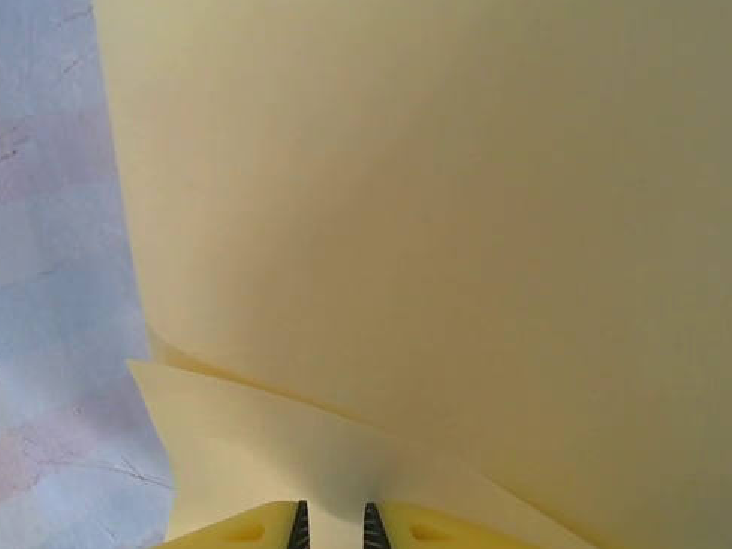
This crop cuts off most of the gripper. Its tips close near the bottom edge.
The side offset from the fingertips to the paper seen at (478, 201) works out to 1.5 centimetres right.
